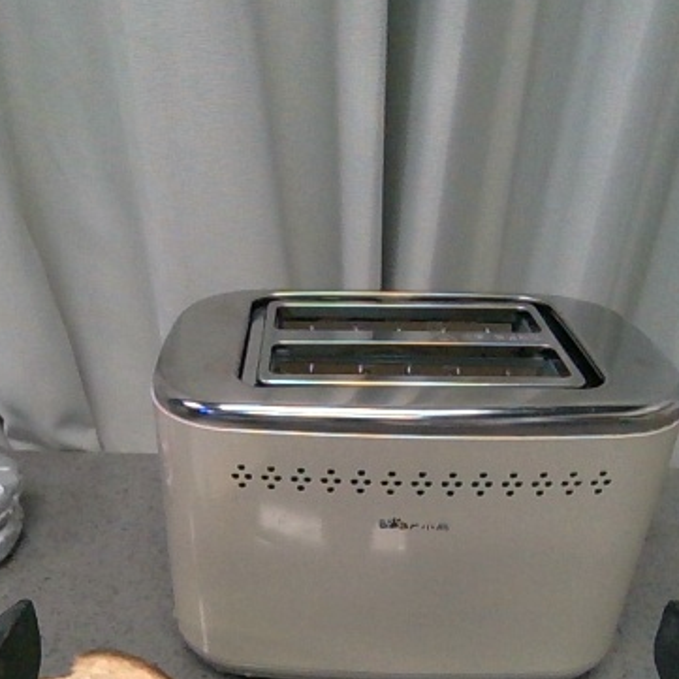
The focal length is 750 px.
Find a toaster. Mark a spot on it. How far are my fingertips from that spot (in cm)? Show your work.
Where the fingertips would meet: pixel (330, 621), depth ≈ 10.0 cm
Toaster: pixel (410, 480), depth ≈ 33.6 cm
Forward = object depth - fingertip depth = 33.6 - 10.0 = 23.6 cm
Right of the fingertips ≈ 5.5 cm
Down from the fingertips ≈ -1.0 cm
Distance = sqrt(forward^2 + right^2 + down^2) = sqrt(23.6^2 + 5.5^2 + (-1.0)^2) = 24.3 cm
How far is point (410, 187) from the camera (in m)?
0.521
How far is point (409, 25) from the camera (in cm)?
47.1
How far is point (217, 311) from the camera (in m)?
0.418
